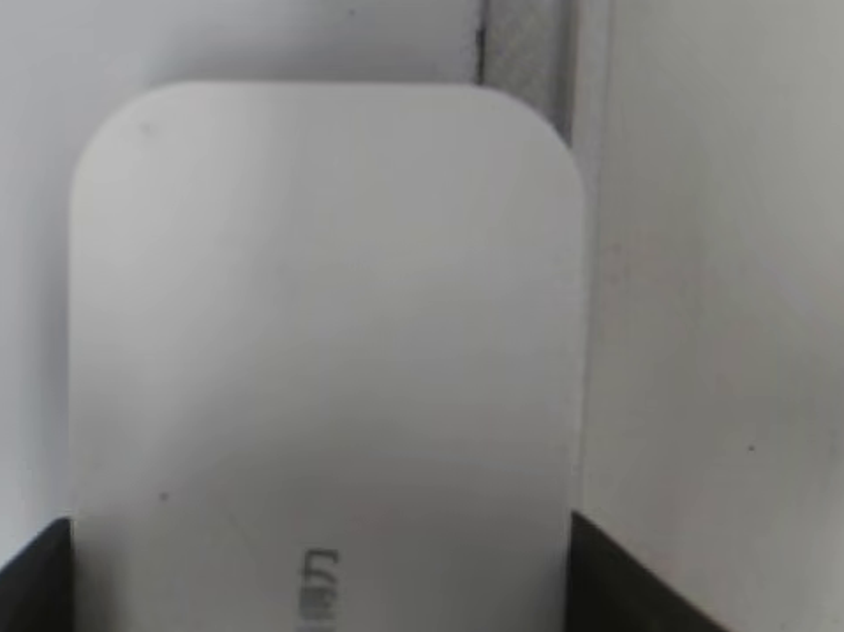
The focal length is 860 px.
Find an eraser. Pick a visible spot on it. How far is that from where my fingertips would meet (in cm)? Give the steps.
Where the fingertips would meet: at (314, 571), depth ≈ 12.1 cm
Eraser: at (323, 456), depth ≈ 10.5 cm
Forward = object depth - fingertip depth = 10.5 - 12.1 = -1.6 cm
Right of the fingertips ≈ 0.1 cm
Down from the fingertips ≈ -1.7 cm
Straight-line distance = √(forward² + right² + down²) = √((-1.6)² + 0.1² + (-1.7)²) = 2.3 cm
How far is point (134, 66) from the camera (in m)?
0.140
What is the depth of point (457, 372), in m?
0.104
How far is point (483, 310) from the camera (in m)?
0.103
